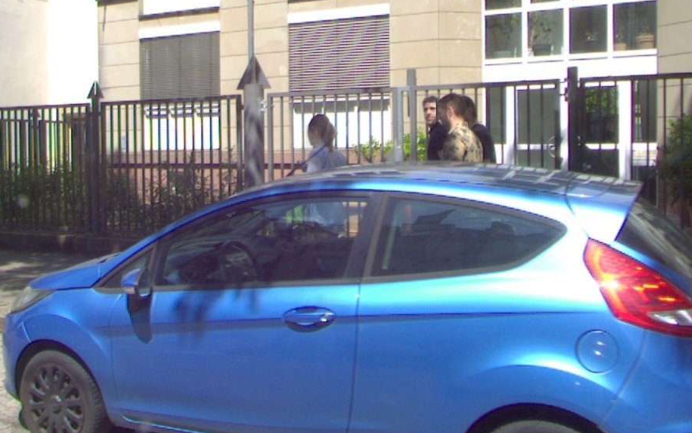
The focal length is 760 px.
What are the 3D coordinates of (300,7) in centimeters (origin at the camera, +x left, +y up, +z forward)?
(92, 402, 1497)

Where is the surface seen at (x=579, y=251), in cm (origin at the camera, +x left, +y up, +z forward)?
(-89, -12, 310)

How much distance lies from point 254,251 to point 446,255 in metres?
1.51

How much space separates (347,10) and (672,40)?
222 inches

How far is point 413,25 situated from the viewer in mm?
14151

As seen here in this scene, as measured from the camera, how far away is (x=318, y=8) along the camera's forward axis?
1485cm

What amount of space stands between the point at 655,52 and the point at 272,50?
22.9 feet

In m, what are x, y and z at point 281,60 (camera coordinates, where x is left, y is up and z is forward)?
(1.31, 3.04, 15.23)

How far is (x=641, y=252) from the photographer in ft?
10.2

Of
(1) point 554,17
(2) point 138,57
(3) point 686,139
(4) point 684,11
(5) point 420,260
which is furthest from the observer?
(2) point 138,57

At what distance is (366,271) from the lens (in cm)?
486

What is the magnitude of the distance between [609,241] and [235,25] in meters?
13.5

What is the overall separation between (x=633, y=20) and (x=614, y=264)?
1363cm

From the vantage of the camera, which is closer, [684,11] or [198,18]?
[684,11]

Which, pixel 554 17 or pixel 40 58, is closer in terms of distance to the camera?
pixel 554 17

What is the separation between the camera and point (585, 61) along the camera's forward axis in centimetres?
1367

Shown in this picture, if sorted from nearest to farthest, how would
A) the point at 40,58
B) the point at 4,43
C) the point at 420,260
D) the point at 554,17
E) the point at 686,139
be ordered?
the point at 420,260
the point at 686,139
the point at 554,17
the point at 4,43
the point at 40,58

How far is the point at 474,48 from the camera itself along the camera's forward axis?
46.6 feet

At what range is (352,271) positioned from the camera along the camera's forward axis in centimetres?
490

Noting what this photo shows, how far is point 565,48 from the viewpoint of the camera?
1504 centimetres

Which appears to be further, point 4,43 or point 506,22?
point 4,43

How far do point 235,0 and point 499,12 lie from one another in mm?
5345

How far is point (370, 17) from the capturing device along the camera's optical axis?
14571 millimetres
